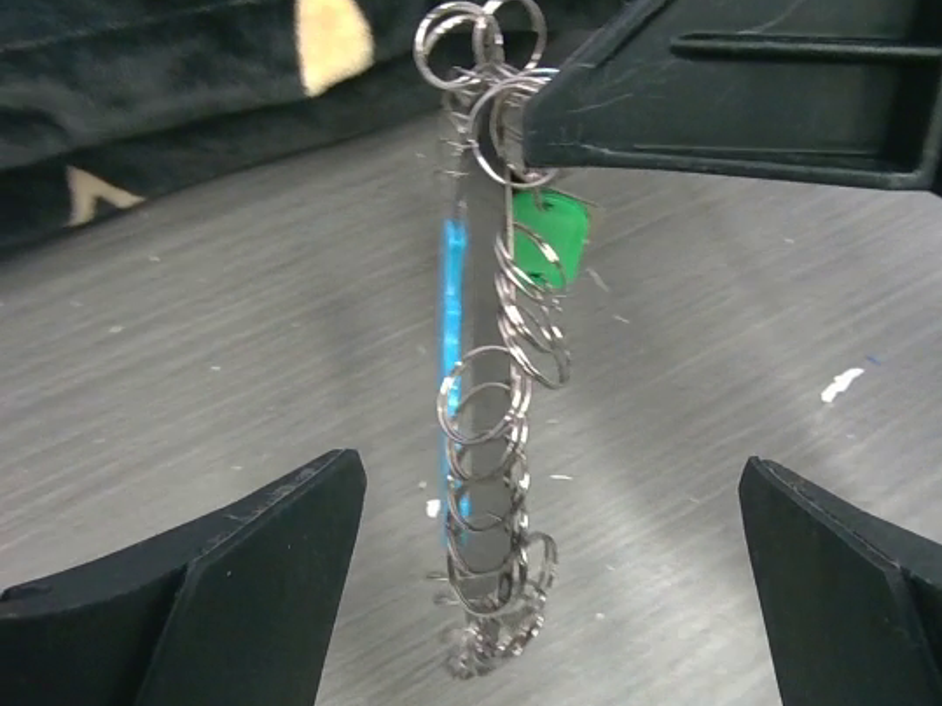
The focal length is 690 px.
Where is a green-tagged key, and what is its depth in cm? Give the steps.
Pixel: (556, 215)
Endpoints: (551, 191), (551, 287)
Apparent span = 287 - 191 = 96 px
Actual span: about 2.5 cm
Depth = focal length * actual span / apparent span = 690 * 2.5 / 96 = 18.0 cm
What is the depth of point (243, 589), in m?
0.094
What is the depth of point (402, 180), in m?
0.390
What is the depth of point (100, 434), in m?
0.328
